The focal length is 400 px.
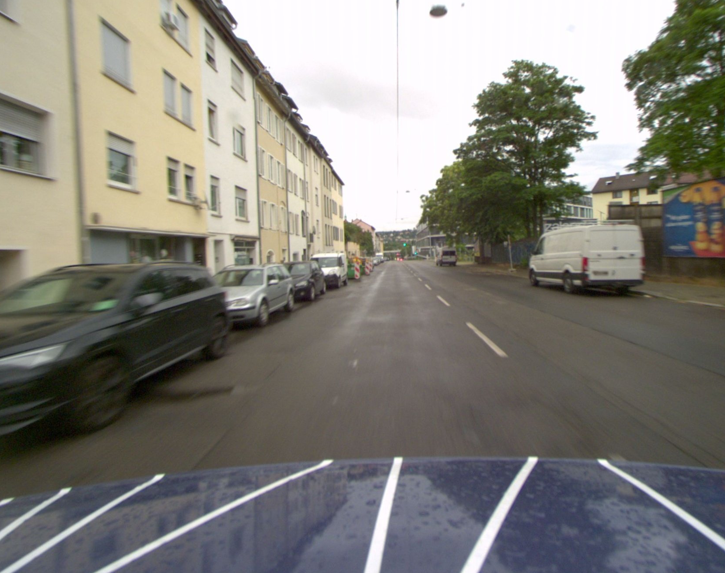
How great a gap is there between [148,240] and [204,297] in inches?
350

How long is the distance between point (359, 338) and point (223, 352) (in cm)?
261

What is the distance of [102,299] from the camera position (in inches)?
233

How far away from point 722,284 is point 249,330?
14.5 meters

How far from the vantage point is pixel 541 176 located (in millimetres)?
29915

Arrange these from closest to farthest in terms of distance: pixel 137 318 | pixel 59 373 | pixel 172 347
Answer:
pixel 59 373 < pixel 137 318 < pixel 172 347

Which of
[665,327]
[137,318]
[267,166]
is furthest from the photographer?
[267,166]

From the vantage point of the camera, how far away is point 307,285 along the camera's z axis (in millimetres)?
14571

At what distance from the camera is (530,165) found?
25.7 meters

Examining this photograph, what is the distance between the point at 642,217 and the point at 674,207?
550 centimetres

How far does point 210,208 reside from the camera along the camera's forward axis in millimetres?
17655

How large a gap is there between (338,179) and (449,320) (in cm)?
4758

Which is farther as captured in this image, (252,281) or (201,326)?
(252,281)

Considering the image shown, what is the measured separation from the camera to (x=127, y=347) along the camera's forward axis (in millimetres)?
4550

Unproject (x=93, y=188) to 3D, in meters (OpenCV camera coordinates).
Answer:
(-6.92, -2.59, 10.94)

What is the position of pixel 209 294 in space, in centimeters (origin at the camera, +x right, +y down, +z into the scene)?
(-247, 11, 686)

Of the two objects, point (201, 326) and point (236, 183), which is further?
point (236, 183)

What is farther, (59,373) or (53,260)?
(53,260)

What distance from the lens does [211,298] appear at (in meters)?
6.80

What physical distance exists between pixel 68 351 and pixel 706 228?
16672 mm

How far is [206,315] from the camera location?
6417 millimetres

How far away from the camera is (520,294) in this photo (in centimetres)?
1596

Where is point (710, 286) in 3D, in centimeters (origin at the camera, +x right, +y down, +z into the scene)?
(1178, 3, 1240)
